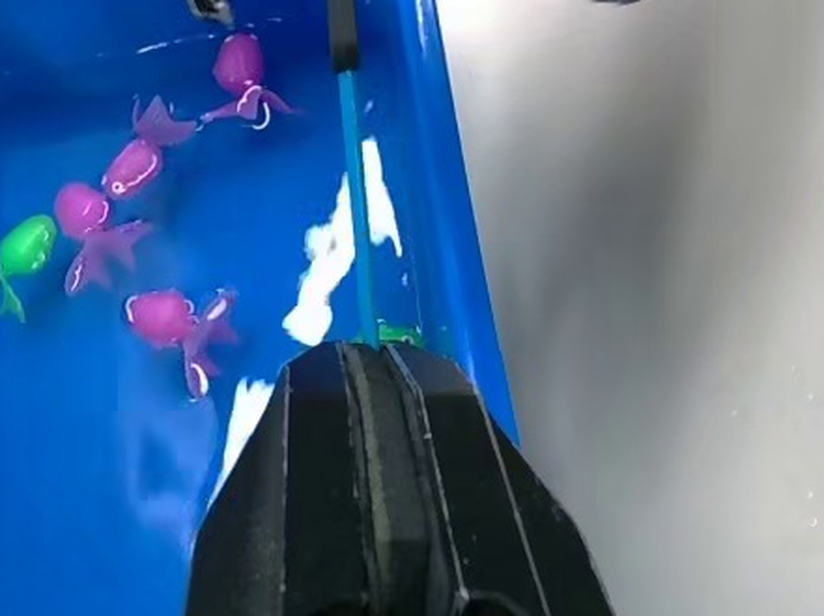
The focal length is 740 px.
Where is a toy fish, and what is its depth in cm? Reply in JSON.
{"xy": [238, 70], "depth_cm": 23.6}
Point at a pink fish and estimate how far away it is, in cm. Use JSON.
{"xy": [81, 208], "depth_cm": 23.4}
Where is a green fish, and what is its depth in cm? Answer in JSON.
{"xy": [27, 247], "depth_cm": 22.8}
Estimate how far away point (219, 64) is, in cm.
23.8
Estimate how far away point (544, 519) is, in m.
0.062
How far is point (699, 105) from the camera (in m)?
0.240
